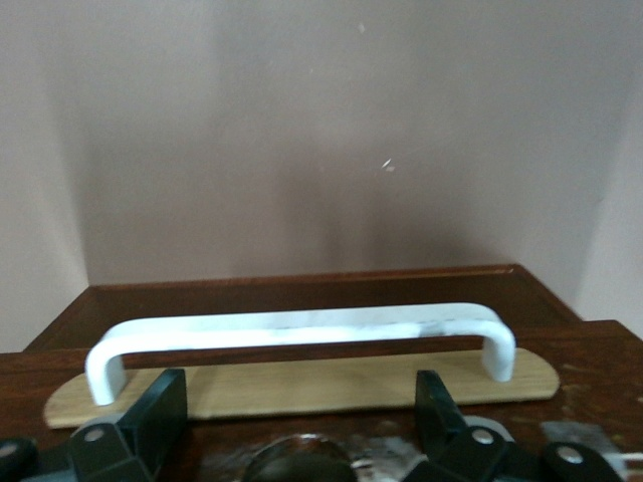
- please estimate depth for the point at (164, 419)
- 13.1 centimeters
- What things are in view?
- A white handle, a pale rounded plate, a dark brown wooden surface, greyish walls and black gripper parts.
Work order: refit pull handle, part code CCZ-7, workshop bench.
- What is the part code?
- CCZ-7
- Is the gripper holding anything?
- Nothing that can be seen
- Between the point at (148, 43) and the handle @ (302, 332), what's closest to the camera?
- the handle @ (302, 332)
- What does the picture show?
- A white handle on a pale, rounded plate sits on a dark brown wooden surface in front of a plain greyish wall, with black gripper parts at the bottom edge.
